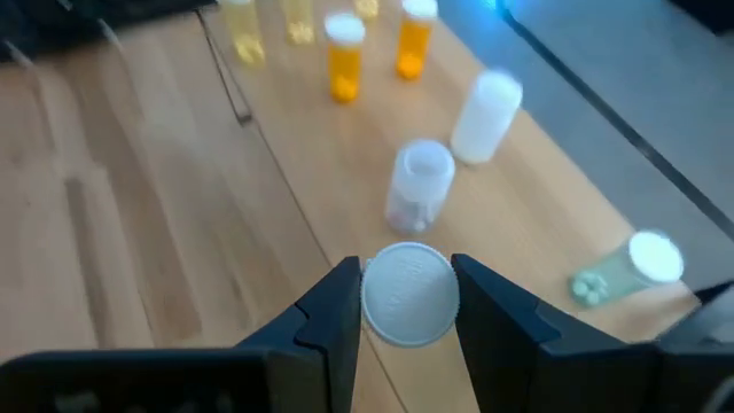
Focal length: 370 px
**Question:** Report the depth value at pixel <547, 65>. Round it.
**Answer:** Pixel <547, 65> lies at roughly 72 in from the camera.

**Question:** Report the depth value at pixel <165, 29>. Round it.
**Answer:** Pixel <165, 29> lies at roughly 21 in from the camera.

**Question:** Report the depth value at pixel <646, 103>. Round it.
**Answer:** Pixel <646, 103> lies at roughly 69 in from the camera.

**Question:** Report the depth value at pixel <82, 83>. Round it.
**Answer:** Pixel <82, 83> lies at roughly 19 in from the camera.

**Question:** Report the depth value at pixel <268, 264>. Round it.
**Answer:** Pixel <268, 264> lies at roughly 15 in from the camera.

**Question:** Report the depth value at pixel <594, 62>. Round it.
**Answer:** Pixel <594, 62> lies at roughly 74 in from the camera.

